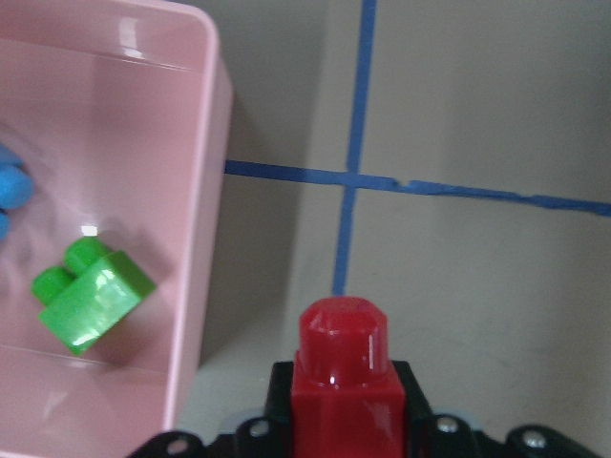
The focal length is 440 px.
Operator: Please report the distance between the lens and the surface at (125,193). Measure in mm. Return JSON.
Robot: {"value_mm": 316}
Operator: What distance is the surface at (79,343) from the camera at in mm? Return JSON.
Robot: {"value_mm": 294}
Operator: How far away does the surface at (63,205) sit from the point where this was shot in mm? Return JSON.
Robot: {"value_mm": 316}
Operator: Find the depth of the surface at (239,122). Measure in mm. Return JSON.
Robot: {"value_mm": 312}
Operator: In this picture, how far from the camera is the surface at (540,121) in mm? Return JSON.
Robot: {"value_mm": 312}
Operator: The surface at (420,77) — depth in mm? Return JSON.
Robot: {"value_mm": 309}
